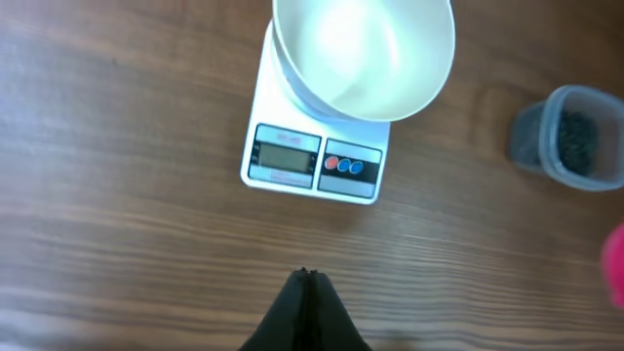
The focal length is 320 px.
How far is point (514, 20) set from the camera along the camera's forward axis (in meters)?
0.46

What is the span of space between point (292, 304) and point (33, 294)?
0.31 meters

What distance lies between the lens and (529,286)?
0.46 meters

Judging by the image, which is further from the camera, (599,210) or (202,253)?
(599,210)

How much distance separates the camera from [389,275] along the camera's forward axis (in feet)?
1.24

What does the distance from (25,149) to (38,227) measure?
0.07m

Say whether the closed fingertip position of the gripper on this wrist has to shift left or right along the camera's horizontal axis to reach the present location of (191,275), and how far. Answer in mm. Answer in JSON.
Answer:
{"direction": "left", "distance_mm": 117}

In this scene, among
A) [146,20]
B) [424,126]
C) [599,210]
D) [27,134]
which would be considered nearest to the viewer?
[27,134]

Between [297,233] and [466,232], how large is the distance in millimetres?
234

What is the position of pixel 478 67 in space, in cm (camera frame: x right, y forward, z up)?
(22.7, 43.1, 14.9)

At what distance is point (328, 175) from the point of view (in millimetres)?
334

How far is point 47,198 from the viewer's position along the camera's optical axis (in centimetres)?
26.9

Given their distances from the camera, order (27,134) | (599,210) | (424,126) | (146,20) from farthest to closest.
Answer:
(599,210)
(424,126)
(146,20)
(27,134)

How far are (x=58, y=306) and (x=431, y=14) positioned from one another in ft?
1.39

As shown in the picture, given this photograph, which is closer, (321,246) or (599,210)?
(321,246)

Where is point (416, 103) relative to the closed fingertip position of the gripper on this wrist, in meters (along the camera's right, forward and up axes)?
(0.095, 0.190, 0.099)

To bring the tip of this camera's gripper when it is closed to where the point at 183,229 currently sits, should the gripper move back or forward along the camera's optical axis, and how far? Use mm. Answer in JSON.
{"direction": "forward", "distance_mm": 209}

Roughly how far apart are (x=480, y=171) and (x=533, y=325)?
24.6 cm

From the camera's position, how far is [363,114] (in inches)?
12.36

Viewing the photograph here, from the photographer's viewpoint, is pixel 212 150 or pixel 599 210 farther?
pixel 599 210

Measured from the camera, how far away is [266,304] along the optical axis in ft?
1.08

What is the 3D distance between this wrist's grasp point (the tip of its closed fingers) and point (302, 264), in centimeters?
25.6

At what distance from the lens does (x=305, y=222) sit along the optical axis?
34.5cm

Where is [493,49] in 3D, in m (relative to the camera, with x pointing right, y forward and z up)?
(0.255, 0.442, 0.179)

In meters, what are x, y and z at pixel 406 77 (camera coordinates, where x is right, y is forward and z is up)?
(0.096, 0.326, 0.102)

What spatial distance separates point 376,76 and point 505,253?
31.2cm

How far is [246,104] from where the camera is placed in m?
0.33
